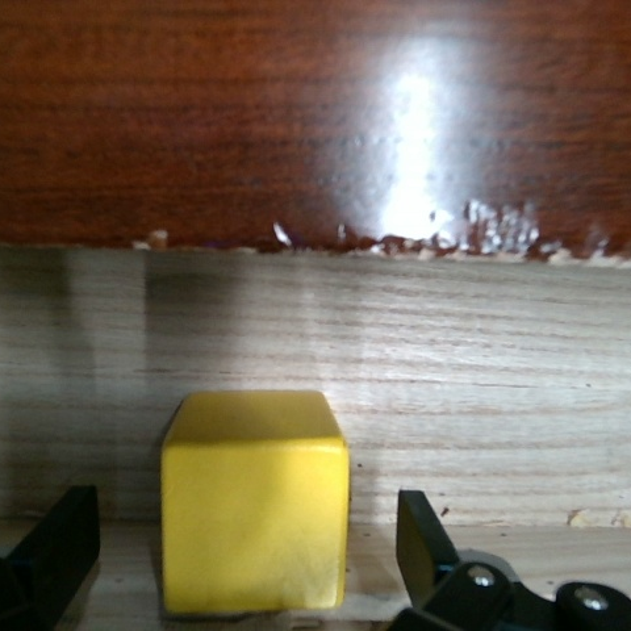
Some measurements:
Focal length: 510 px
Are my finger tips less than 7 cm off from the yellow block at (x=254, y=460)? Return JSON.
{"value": true}
